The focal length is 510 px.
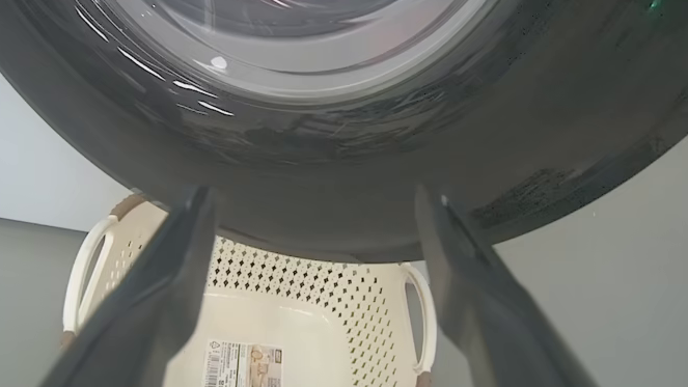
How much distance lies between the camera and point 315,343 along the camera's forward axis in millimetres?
554

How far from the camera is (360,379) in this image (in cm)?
53.6

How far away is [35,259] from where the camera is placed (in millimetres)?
494

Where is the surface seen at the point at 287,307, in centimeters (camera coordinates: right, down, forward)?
(-6.2, 12.6, 56.8)

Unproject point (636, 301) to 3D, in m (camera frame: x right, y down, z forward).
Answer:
(0.451, 0.166, 0.808)

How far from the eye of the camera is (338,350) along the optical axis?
1.833 feet

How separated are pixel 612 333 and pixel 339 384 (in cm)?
43.4

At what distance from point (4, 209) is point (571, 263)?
0.774 meters

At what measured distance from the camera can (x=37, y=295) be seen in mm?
474

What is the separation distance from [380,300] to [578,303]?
1.204 feet

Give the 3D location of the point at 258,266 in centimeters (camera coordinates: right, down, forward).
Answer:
(-9.2, 7.9, 55.1)

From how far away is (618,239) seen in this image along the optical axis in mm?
908

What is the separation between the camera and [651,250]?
91.8cm

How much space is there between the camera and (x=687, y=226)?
101.8 centimetres

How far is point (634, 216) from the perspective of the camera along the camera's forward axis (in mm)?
976
